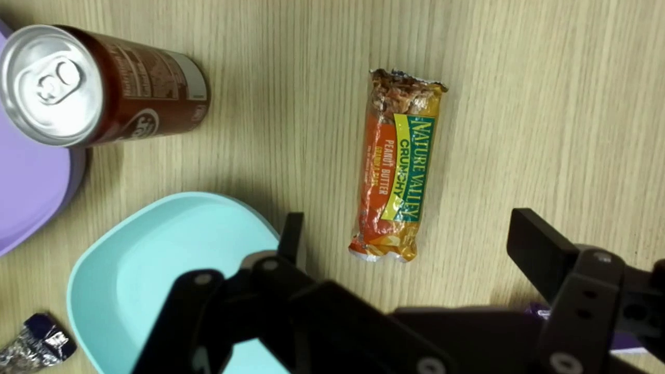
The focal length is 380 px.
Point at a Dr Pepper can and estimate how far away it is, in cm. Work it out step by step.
Pixel: (151, 93)
Edges: (104, 35), (104, 143)
Apparent size = 143 − 35 = 108 px
Physical size ≈ 5.1 cm
Distance = focal length × physical size ÷ apparent size = 380 × 5.1 ÷ 108 = 17.9 cm
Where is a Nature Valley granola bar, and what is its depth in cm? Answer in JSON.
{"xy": [397, 166], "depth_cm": 23.4}
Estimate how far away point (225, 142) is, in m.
0.275
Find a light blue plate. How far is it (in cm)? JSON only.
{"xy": [171, 249], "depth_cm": 29.5}
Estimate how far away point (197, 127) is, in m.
0.275
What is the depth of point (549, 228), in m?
0.135
